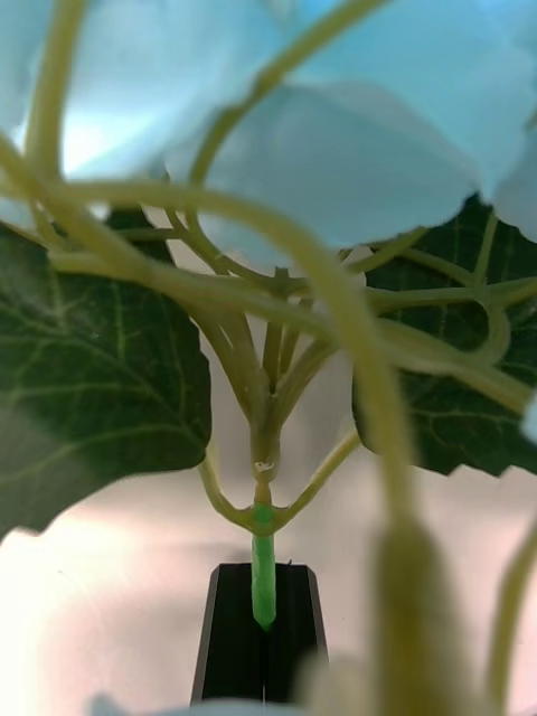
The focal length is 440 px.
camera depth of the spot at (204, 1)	0.070 m
